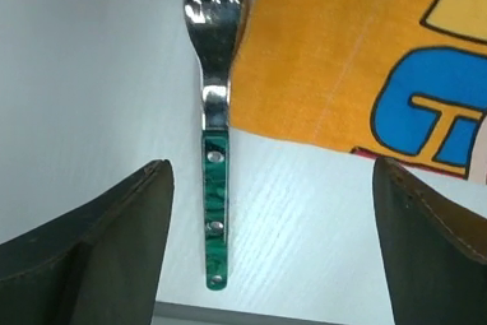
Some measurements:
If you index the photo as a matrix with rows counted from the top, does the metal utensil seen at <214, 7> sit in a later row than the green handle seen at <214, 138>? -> No.
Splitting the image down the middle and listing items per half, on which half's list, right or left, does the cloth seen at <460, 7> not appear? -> Left.
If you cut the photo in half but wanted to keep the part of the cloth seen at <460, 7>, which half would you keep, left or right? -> Right.
